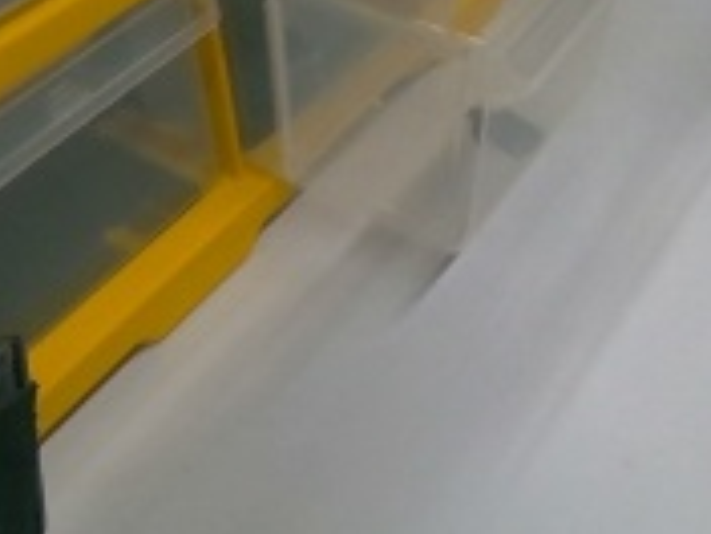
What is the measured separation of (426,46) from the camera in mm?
234

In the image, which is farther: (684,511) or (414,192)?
(414,192)

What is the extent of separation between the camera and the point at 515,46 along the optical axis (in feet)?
0.74

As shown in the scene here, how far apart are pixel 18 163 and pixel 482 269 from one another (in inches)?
6.55

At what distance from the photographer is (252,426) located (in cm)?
27.7

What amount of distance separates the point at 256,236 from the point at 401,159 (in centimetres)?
8.4

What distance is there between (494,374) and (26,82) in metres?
0.16

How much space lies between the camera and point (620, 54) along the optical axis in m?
0.41

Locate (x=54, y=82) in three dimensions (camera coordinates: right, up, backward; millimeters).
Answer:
(-75, 46, -224)

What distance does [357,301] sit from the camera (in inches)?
12.26

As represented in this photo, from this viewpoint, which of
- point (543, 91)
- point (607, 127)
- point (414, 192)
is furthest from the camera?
point (607, 127)

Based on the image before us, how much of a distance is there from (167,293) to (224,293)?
1.11 inches

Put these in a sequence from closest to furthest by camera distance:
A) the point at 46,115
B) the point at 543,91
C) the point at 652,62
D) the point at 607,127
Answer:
the point at 46,115 < the point at 543,91 < the point at 607,127 < the point at 652,62

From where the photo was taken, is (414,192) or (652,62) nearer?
(414,192)

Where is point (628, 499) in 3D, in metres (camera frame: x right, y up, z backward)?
(0.081, -0.069, -0.255)

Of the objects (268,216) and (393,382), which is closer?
(393,382)

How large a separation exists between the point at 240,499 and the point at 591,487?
105 millimetres

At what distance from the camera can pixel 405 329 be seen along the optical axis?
30.2cm

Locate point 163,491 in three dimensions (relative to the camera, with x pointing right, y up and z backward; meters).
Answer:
(-0.057, -0.068, -0.263)

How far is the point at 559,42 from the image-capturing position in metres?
0.24

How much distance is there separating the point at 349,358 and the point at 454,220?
0.193 ft

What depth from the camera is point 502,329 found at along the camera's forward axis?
0.30 metres

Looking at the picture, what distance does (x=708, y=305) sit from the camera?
0.30 metres
